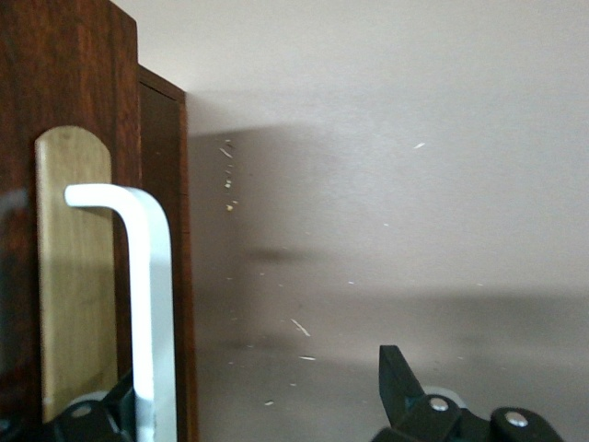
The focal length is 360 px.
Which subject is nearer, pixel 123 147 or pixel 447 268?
pixel 123 147

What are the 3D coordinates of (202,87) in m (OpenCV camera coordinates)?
(-0.073, -0.107, 0.275)

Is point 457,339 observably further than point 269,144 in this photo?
No

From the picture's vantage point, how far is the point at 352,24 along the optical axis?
0.24 metres

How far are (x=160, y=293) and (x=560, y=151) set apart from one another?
23.1 centimetres

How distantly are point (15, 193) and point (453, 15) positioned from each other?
9.87 inches

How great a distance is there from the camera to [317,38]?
0.25 meters

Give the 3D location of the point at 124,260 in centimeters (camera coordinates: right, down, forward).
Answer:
(-7.2, 1.5, 14.8)

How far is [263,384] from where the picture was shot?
0.881 feet

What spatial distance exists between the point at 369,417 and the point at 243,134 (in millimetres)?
222

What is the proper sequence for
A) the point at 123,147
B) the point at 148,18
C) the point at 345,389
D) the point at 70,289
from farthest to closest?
the point at 148,18, the point at 345,389, the point at 123,147, the point at 70,289

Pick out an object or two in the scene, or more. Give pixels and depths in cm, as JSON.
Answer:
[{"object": "handle", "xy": [148, 276], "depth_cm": 11.1}]

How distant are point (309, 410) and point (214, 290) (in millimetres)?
113

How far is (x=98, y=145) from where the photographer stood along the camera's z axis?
13.8 cm

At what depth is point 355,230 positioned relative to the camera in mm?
245

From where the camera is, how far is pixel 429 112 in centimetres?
22.9

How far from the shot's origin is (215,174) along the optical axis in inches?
10.81

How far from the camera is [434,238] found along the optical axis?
0.23 metres
